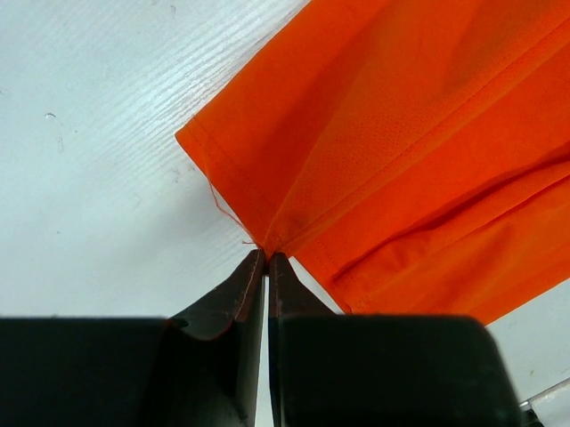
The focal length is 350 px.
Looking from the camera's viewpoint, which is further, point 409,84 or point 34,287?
point 34,287

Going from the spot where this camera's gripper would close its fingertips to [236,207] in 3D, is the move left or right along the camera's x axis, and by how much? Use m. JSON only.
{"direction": "left", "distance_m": 0.023}

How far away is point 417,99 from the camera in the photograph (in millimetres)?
194

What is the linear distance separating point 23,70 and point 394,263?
0.24m

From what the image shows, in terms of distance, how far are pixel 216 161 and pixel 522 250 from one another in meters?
0.20

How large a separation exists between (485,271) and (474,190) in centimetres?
5.5

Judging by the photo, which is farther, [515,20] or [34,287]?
[34,287]

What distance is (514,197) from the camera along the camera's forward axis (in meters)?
0.21

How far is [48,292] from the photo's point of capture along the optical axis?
0.24 metres

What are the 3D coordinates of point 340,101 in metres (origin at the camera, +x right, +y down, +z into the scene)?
(0.034, -0.067, 0.199)

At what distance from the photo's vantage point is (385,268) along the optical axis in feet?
0.74

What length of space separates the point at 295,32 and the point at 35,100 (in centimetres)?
15.1

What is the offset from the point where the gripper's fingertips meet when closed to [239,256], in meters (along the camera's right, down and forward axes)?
(-0.023, 0.008, 0.085)

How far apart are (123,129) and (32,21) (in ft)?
0.22

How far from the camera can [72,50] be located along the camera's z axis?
0.19m

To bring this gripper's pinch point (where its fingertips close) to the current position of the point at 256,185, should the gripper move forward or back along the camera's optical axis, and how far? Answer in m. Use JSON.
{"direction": "forward", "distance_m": 0.065}

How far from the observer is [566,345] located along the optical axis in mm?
274

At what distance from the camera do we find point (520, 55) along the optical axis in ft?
0.62

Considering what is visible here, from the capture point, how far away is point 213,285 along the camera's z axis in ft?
0.79

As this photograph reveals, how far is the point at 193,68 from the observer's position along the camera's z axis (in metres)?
0.19

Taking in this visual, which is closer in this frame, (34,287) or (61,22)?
(61,22)

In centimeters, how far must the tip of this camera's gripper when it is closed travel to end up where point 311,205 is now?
7.3

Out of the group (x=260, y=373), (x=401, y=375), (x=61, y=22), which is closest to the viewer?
(x=401, y=375)

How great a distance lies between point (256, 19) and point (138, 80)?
0.07 meters

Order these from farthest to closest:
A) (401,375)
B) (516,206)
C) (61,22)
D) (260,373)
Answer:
1. (516,206)
2. (61,22)
3. (260,373)
4. (401,375)

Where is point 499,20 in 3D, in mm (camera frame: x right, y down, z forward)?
(116, -106, 182)

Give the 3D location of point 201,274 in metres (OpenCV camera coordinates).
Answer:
(-0.054, 0.038, 0.238)
